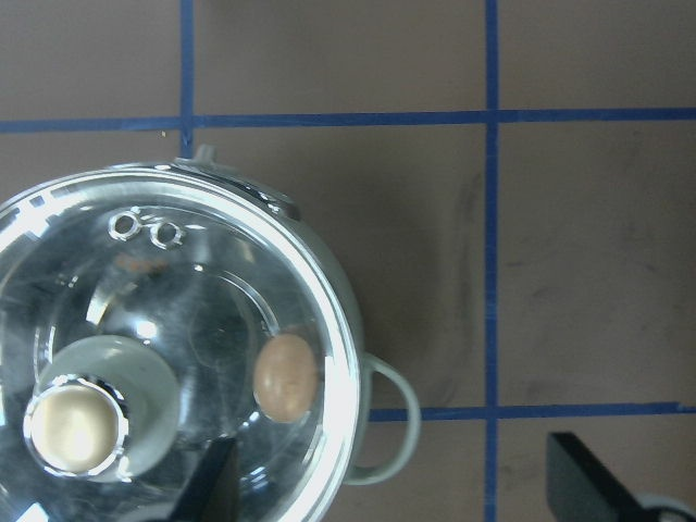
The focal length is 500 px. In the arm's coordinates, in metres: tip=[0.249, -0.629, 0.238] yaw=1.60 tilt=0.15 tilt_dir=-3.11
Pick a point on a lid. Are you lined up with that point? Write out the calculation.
Lid: pixel (172, 320)
Going straight down, the gripper lands at: (370, 366)
Error right in the image ≈ -0.127 m
Error up in the image ≈ 0.033 m
Image right, in the arm's axes = (cos(yaw), sin(yaw)) = (cos(1.60), sin(1.60)) = (-0.029, 1.000)
Image up, in the arm's axes = (-sin(yaw), cos(yaw)) = (-1.000, -0.029)
Move = error right · image right + error up · image up = -0.127 · (-0.029, 1.000) + 0.033 · (-1.000, -0.029) = (-0.029, -0.128) m
Target = tip + move = (0.249, -0.629) + (-0.029, -0.128) = (0.220, -0.757) m
Length of the move = √((-0.029)² + (-0.128)²) = 0.131 m
Lined up (within 0.02 m)? 0.131 ≥ 0.02, so no
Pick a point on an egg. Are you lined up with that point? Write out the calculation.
Egg: pixel (286, 375)
Going straight down, the gripper lands at: (370, 366)
Error right in the image ≈ -0.050 m
Error up in the image ≈ 0.001 m
Image right, in the arm's axes = (cos(yaw), sin(yaw)) = (cos(1.60), sin(1.60)) = (-0.029, 1.000)
Image up, in the arm's axes = (-sin(yaw), cos(yaw)) = (-1.000, -0.029)
Move = error right · image right + error up · image up = -0.050 · (-0.029, 1.000) + 0.001 · (-1.000, -0.029) = (0.000, -0.050) m
Target = tip + move = (0.249, -0.629) + (0.000, -0.050) = (0.249, -0.679) m
Length of the move = √(0.000² + (-0.050)²) = 0.050 m
Lined up (within 0.02 m)? 0.050 ≥ 0.02, so no
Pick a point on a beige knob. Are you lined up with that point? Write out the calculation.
Beige knob: pixel (73, 423)
Going straight down, the gripper lands at: (370, 366)
Error right in the image ≈ -0.138 m
Error up in the image ≈ -0.008 m
Image right, in the arm's axes = (cos(yaw), sin(yaw)) = (cos(1.60), sin(1.60)) = (-0.029, 1.000)
Image up, in the arm's axes = (-sin(yaw), cos(yaw)) = (-1.000, -0.029)
Move = error right · image right + error up · image up = -0.138 · (-0.029, 1.000) + (-0.008) · (-1.000, -0.029) = (0.012, -0.138) m
Target = tip + move = (0.249, -0.629) + (0.012, -0.138) = (0.261, -0.767) m
Length of the move = √(0.012² + (-0.138)²) = 0.139 m
Lined up (within 0.02 m)? 0.139 ≥ 0.02, so no
